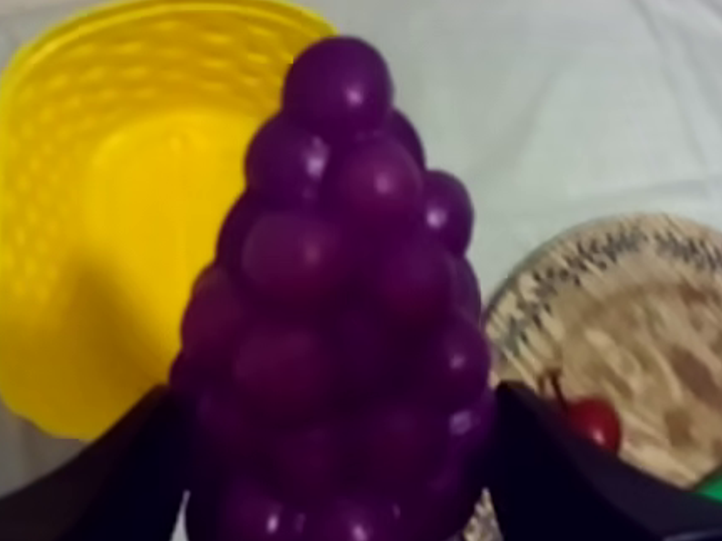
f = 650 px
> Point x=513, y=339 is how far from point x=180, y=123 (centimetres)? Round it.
Estimated: 26 centimetres.
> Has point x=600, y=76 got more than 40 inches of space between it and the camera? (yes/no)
No
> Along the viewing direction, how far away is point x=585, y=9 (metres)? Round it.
Depth: 0.50 metres.
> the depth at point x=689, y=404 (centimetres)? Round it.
42 centimetres.
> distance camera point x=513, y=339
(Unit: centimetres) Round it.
41 centimetres.
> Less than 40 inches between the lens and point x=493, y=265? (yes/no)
Yes
